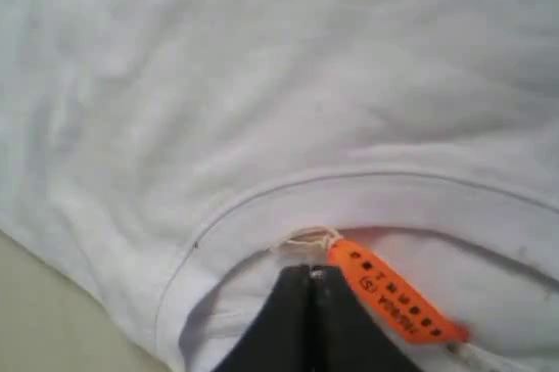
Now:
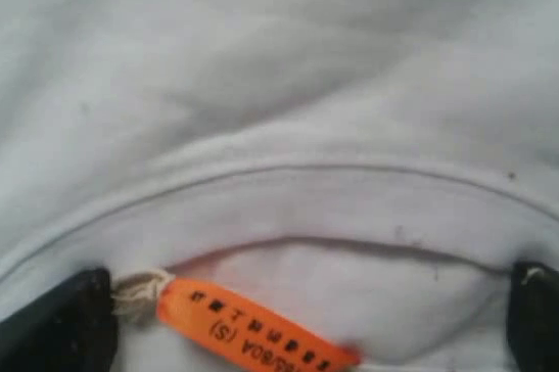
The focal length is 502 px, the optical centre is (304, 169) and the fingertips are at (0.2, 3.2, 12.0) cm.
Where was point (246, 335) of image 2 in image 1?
[384, 292]
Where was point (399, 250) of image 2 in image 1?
[519, 267]
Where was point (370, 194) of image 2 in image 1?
[506, 216]
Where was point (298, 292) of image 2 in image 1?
[431, 275]
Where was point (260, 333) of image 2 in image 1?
[393, 294]
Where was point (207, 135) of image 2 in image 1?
[392, 142]
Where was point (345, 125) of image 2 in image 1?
[498, 158]
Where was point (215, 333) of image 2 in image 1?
[362, 284]
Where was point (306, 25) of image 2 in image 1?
[483, 79]
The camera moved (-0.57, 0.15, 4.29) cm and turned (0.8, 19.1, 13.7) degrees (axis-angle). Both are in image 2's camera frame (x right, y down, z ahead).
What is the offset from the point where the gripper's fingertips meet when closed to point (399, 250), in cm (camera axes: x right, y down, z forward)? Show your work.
In image 1: (519, 267)
Lens distortion: small
Without the rotation = (519, 267) rotated by (-0.8, -19.1, -13.7) degrees = (358, 235)
Shift in x = 358 − 399 = -41 px
Pixels from centre = 358 − 304 = 54 px
Depth = (focal length × move right − pixels from centre × move ahead) / shift = (502 × (-0.57) − 54 × 4.29) / (-41) = (-286.14 − 231.66) / (-41) = -517.8 / (-41) = 12.6 cm
Right of the camera = (x − centre x) × depth / focal length = (399 − 304) × 12.6 / 502 = 2.4 cm
Down from the camera = (y − centre y) × depth / focal length = (250 − 169) × 12.6 / 502 = 2.0 cm
Offset = (right, down, depth) − fingertips = (2.4, 2.0, 12.6) − (0.2, 3.2, 12.0) = (2.2, -1.2, 0.6) cm
Would the fingertips close on that exact spot? maybe
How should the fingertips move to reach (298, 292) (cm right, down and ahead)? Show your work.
In image 1: (431, 275)
Lens distortion: small
Without the rotation = (431, 275) rotated by (-0.8, -19.1, -13.7) degrees = (284, 266)
Shift in y = 266 − 292 = -26 px
Pixels from centre = 266 − 169 = 97 px
Depth = (focal length × move down − pixels from centre × move ahead) / shift = (502 × 0.15 − 97 × 4.29) / (-26) = (75.3 − 416.13) / (-26) = -340.83 / (-26) = 13.1 cm
Right of the camera = (x − centre x) × depth / focal length = (298 − 304) × 13.1 / 502 = -0.2 cm
Down from the camera = (y − centre y) × depth / focal length = (292 − 169) × 13.1 / 502 = 3.2 cm
Offset = (right, down, depth) − fingertips = (-0.2, 3.2, 13.1) − (0.2, 3.2, 12.0) = (-0.4, 0.0, 1.1) cm
Would the fingertips close on that exact spot? maybe
